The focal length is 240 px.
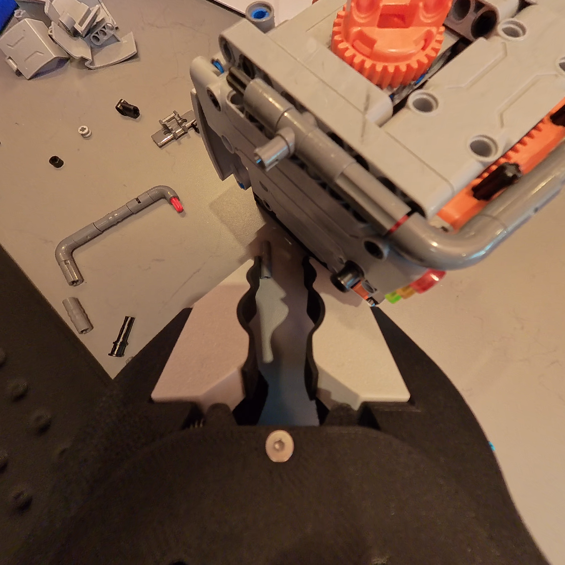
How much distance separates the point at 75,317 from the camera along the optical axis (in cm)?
14.4

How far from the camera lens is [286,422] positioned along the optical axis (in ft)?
0.436

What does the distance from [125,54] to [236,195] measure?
16.6 cm

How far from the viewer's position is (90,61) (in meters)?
0.197

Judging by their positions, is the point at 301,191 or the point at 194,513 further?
the point at 301,191

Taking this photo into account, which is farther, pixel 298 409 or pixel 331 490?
pixel 298 409

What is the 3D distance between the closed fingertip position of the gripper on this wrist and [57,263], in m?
0.152

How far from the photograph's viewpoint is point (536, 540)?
0.381 feet

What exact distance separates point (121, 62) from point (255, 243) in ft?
0.674

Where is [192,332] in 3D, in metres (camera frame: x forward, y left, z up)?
(0.081, 0.031, -0.017)

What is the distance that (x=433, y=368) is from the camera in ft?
0.231

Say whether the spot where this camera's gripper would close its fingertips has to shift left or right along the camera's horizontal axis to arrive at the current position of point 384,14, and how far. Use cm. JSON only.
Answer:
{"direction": "right", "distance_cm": 2.5}

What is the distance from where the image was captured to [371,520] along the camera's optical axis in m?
0.040

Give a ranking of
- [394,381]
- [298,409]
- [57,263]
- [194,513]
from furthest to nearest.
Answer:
[57,263]
[298,409]
[394,381]
[194,513]

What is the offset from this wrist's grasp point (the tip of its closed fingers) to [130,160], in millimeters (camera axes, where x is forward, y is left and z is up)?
(26, 115, 77)

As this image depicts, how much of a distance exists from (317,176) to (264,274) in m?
0.093

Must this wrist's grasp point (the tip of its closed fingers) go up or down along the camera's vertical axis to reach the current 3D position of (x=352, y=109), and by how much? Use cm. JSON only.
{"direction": "up", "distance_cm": 2.5}

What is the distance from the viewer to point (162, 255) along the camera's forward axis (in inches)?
6.28

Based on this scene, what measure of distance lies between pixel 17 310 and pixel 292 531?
18.7 cm

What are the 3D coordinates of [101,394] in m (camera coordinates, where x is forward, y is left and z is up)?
(0.129, 0.099, -0.061)

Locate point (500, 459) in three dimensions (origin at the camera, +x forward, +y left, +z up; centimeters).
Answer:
(12.5, -11.5, -9.3)

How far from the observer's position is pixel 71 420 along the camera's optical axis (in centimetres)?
12.0

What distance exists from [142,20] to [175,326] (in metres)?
0.297

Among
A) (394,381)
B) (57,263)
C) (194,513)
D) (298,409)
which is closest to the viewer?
(194,513)

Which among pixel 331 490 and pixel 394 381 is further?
pixel 394 381

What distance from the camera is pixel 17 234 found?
0.165 meters

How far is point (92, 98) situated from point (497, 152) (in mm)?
275
